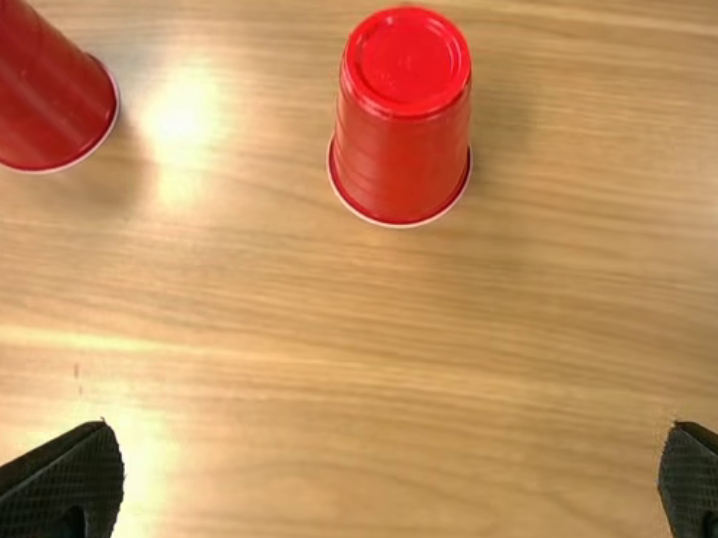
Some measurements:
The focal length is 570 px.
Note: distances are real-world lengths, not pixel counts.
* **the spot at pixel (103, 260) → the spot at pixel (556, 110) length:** 0.319 m.
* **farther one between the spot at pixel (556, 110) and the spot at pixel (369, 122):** The spot at pixel (556, 110).
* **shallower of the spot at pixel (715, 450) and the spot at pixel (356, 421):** The spot at pixel (715, 450).
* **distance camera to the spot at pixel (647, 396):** 0.337 m.
